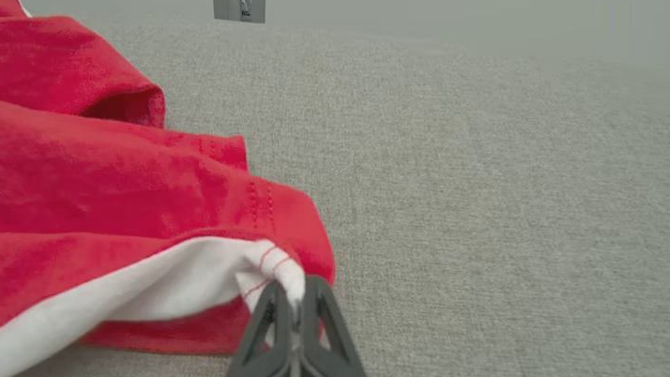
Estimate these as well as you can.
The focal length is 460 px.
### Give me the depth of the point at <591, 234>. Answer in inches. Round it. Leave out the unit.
8

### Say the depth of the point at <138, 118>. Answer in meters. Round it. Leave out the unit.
0.18

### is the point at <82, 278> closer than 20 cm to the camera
Yes

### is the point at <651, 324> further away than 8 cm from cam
Yes

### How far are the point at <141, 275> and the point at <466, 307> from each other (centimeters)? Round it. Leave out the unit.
11

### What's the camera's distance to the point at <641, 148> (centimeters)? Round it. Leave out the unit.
27

